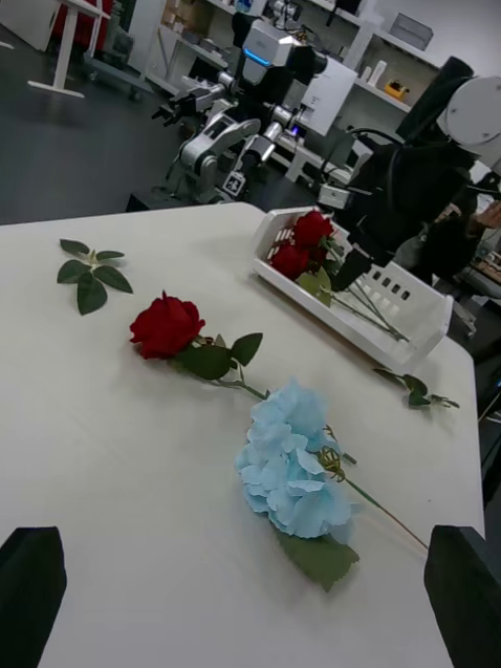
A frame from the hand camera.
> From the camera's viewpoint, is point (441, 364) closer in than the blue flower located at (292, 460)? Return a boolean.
false
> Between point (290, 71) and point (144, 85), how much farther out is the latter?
about 3.5 metres
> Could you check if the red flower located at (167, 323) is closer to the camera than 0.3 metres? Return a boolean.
false
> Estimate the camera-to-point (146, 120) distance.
about 4.7 metres
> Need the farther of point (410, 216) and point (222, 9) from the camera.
point (222, 9)
